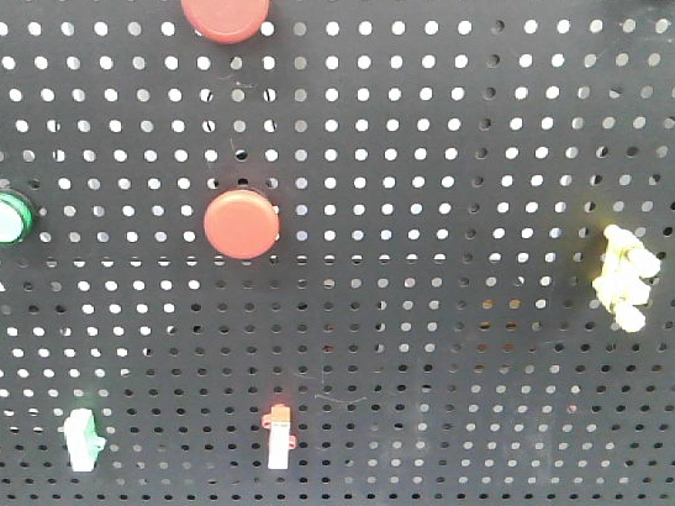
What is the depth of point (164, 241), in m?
0.34
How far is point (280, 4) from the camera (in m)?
0.29
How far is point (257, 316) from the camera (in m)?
0.36
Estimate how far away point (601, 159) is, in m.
0.32
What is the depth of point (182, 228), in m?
0.34
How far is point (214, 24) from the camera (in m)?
0.27
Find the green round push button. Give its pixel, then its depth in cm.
(4, 217), 32.2 cm
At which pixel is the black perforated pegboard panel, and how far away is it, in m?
(228, 249), 0.319 m
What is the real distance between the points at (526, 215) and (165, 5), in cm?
21.8
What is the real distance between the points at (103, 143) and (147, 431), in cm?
19.7
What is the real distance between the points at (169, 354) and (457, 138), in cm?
21.2
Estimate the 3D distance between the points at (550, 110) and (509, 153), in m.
0.03
